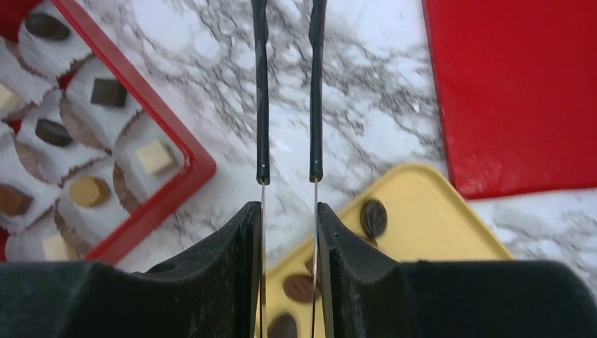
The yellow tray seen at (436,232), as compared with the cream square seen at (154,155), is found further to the right in the image.
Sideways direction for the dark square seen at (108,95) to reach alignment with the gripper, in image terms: right.
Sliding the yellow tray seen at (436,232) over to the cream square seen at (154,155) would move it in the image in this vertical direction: up.
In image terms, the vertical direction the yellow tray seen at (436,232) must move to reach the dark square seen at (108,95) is up.
